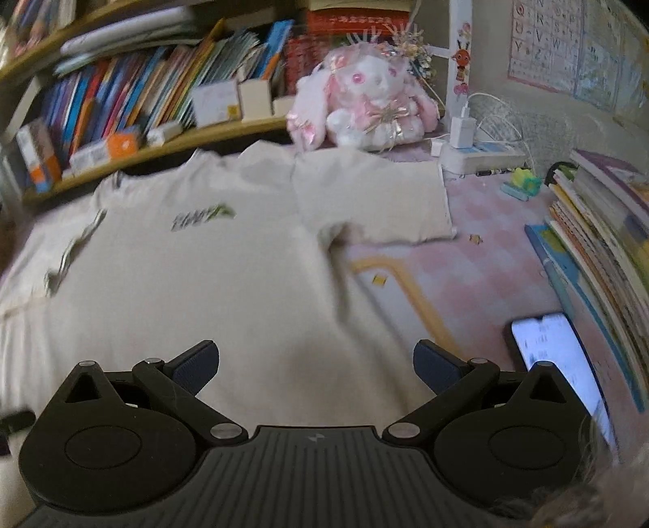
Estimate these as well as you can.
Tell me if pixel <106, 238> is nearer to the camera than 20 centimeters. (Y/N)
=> N
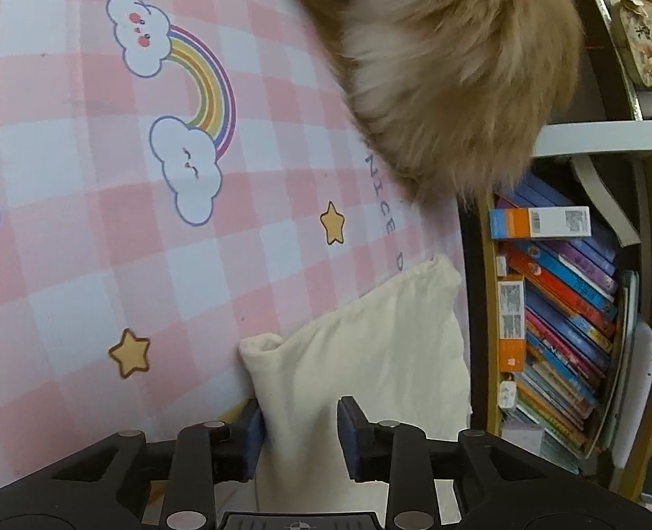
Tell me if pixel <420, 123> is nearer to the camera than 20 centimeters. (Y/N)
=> N
